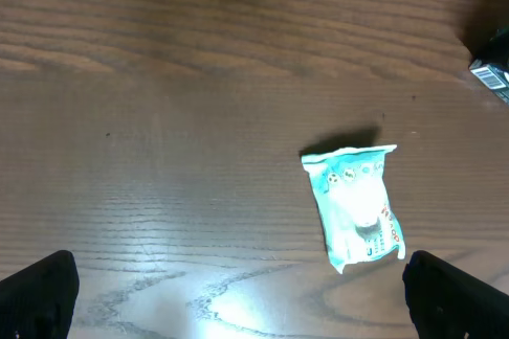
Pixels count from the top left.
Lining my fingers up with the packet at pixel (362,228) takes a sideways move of 12 cm to the right.
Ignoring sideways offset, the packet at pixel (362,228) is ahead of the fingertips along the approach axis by 18 cm.
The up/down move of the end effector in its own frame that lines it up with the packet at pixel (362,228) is 13 cm down.
